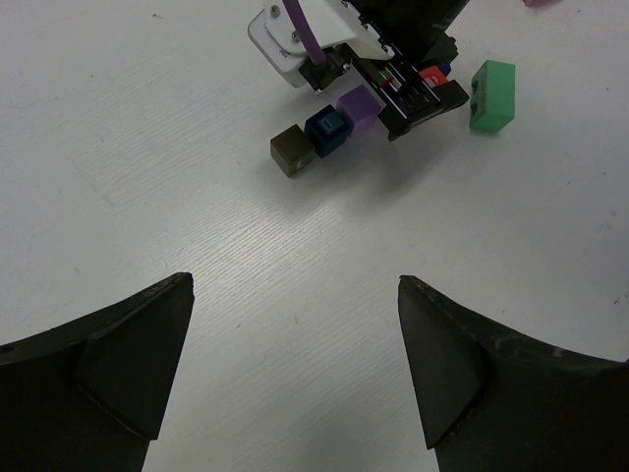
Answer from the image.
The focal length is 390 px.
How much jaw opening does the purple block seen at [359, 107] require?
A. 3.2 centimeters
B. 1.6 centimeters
A
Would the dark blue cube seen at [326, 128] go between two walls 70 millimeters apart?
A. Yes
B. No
A
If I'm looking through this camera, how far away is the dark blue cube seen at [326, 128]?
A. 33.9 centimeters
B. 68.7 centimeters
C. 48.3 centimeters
A
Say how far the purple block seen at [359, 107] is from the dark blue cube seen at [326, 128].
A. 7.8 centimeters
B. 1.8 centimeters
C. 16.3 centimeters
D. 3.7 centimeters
D
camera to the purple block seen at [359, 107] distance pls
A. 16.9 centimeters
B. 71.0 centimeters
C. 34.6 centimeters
C
